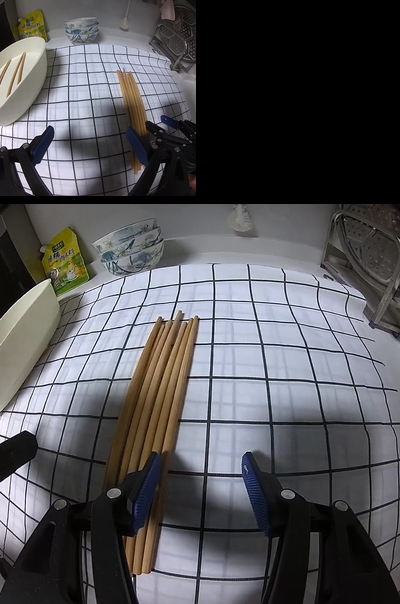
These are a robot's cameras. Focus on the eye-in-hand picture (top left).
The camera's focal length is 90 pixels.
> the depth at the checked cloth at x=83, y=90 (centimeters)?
around 20.3 cm
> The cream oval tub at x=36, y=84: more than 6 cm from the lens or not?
yes
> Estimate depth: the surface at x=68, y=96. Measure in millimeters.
around 192 mm
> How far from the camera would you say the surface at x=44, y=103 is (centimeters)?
around 17.6 cm
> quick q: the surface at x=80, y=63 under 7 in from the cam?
no
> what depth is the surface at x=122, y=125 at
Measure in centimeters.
around 17.6 cm
